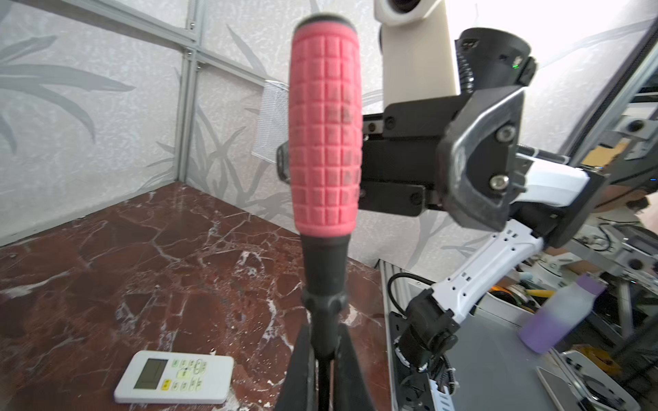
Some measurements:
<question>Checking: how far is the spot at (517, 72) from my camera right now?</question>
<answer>about 17.9 cm</answer>
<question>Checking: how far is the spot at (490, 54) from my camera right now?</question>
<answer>about 17.4 cm</answer>
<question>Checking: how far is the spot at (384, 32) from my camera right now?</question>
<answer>about 14.3 cm</answer>
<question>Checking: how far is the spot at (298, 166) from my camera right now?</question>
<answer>about 6.3 cm</answer>
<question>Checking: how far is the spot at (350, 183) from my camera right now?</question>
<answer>about 6.4 cm</answer>
